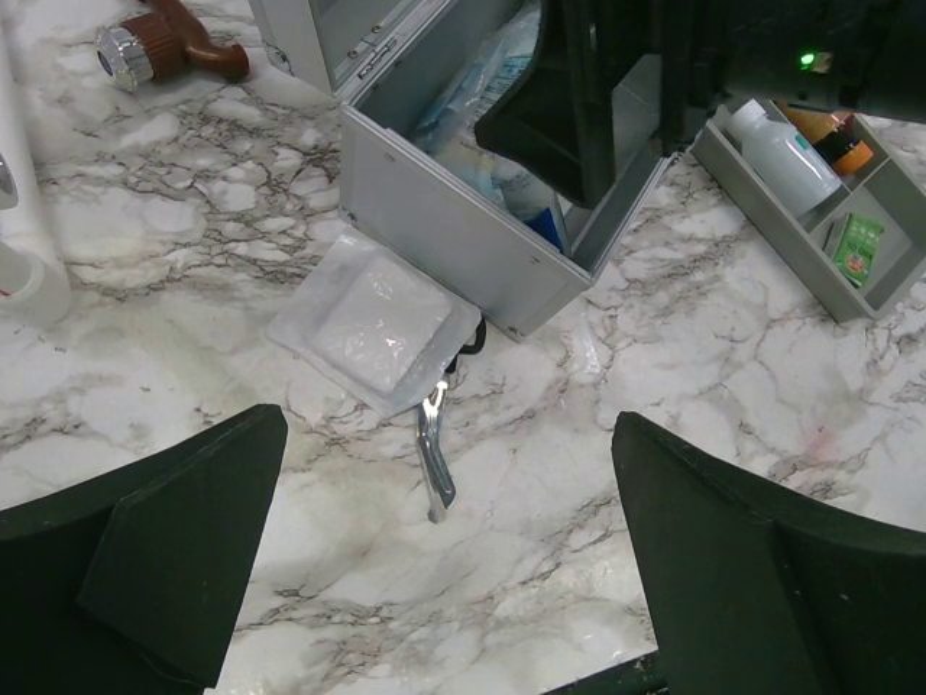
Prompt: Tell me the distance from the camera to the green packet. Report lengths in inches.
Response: 18.4 inches

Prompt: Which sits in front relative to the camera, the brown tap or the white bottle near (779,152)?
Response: the brown tap

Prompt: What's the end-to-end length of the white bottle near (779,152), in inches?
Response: 3.9 inches

